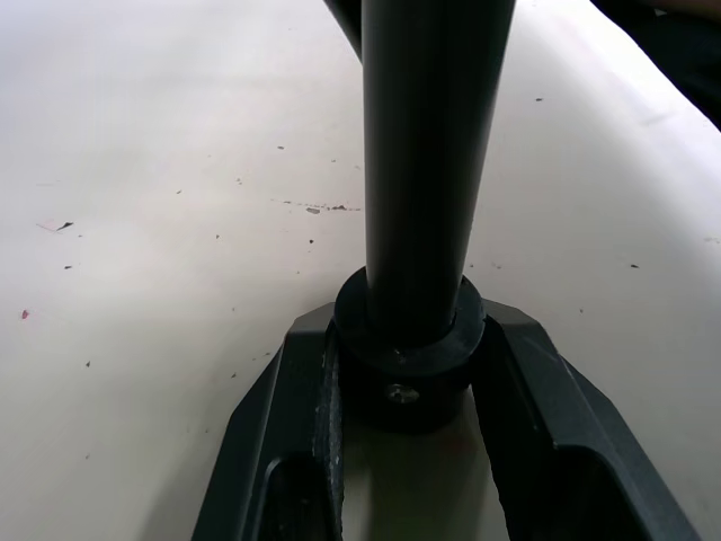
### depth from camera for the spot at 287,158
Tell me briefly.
It's 0.152 metres away.

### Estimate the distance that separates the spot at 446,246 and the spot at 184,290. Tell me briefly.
Roughly 0.079 metres in a straight line.

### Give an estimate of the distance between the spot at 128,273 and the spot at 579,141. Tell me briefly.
roughly 0.161 metres

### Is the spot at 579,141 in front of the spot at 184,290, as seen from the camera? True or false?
false

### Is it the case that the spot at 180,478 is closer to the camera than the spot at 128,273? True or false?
true

